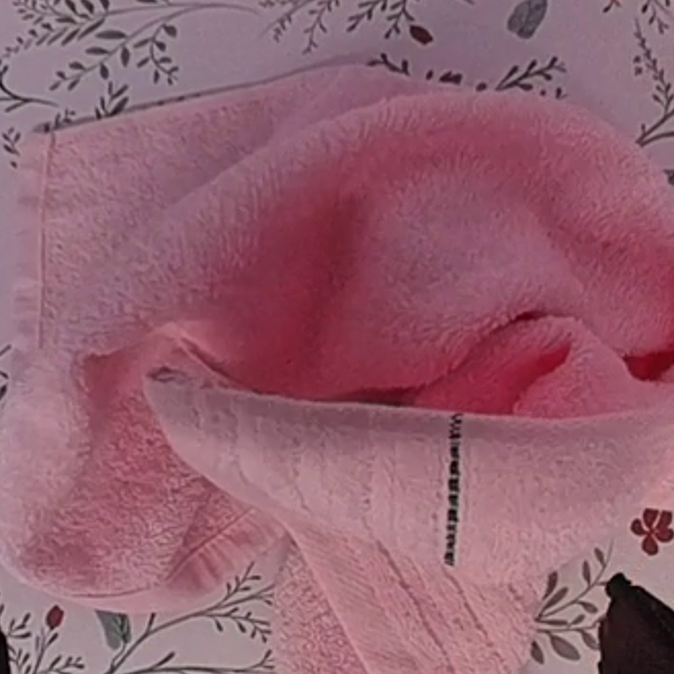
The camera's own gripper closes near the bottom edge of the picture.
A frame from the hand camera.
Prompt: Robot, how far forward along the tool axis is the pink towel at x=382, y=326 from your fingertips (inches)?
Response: Approx. 3.6 in.

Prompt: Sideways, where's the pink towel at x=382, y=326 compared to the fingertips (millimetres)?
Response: 21 mm right, more or less.

